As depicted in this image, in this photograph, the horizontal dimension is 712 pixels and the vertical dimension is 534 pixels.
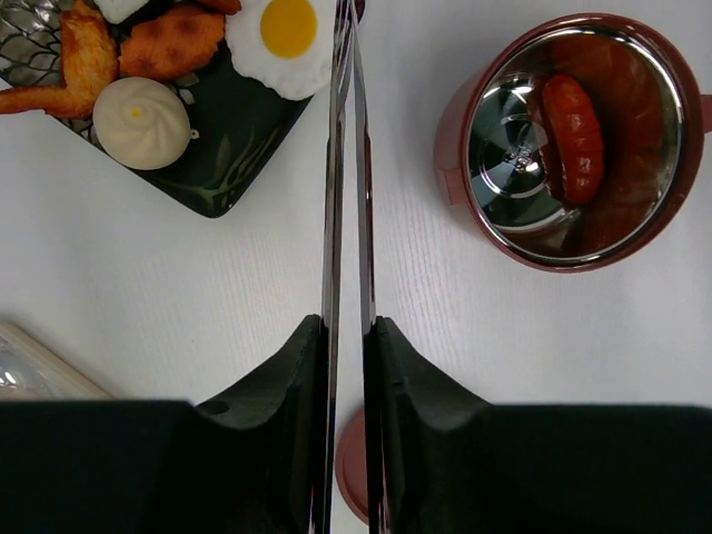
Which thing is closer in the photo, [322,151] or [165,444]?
[165,444]

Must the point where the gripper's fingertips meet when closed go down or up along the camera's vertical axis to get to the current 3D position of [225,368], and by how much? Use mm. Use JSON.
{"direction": "down", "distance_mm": 63}

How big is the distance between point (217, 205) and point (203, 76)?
9.3 centimetres

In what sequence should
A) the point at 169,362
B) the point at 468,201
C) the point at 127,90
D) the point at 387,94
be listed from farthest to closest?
the point at 169,362, the point at 387,94, the point at 127,90, the point at 468,201

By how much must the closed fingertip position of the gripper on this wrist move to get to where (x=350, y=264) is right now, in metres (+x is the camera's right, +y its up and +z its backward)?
(-0.003, 0.025, -0.199)

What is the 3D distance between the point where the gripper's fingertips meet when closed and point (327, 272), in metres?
0.201

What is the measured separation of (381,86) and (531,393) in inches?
11.36

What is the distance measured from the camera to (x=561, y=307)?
0.367 meters

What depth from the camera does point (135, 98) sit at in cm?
27.2

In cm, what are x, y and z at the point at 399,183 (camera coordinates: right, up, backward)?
(3.3, 6.8, -33.8)

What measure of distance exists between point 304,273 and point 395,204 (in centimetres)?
9.1

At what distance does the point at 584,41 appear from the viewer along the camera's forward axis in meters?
0.250

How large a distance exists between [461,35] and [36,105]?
0.297 meters

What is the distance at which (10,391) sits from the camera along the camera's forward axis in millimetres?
336

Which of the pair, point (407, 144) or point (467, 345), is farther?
point (467, 345)

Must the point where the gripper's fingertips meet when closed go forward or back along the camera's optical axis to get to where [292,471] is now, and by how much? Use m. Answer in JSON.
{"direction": "back", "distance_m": 0.074}

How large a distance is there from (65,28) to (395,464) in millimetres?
341

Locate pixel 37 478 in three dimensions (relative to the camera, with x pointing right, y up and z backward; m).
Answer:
(-0.023, -0.015, -0.030)

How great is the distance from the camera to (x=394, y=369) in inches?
3.83

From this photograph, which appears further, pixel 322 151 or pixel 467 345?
pixel 467 345

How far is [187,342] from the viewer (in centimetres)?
35.7

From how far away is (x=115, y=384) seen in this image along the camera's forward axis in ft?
1.184

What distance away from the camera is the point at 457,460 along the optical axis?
0.048m

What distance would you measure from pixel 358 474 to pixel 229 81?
0.339 meters

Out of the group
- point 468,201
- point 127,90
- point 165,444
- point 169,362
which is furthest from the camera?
point 169,362

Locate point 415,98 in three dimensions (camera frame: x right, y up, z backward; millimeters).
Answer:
(43, 130, -325)

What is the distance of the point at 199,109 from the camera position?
0.313 m
